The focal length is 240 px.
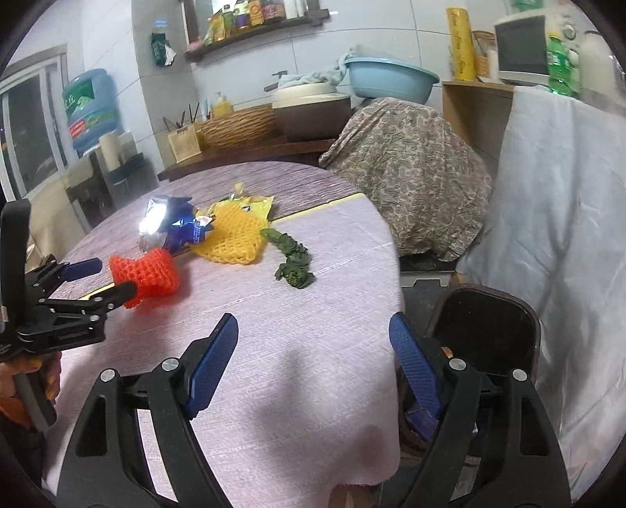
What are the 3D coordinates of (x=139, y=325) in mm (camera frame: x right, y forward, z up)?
(-188, 200, -79)

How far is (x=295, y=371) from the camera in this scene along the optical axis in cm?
15.5

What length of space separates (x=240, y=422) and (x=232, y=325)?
8.0cm

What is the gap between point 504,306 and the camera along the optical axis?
328 mm

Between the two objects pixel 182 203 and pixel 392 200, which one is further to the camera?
pixel 392 200

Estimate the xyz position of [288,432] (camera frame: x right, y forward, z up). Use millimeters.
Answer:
(-16, 119, -113)

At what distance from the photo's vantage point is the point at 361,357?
0.16m

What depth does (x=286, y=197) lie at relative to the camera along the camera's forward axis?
0.37 m

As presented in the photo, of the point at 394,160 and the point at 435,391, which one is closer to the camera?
the point at 435,391

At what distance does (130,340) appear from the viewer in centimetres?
18.5

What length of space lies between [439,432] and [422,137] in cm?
75.5

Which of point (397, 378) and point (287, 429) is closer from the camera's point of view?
point (287, 429)

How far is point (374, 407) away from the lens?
12.7 centimetres

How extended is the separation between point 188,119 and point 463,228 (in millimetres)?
1296

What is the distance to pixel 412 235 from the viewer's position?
0.81m

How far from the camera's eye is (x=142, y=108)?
0.72 m

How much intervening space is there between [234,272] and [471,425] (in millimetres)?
243

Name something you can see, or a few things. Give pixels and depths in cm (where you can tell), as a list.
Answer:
- trash bin (485, 328): 37.6 cm
- pale pink cloth (313, 391): 14.1 cm
- red foam net (149, 274)
- yellow foam net (235, 238)
- green leaves (294, 258): 22.9 cm
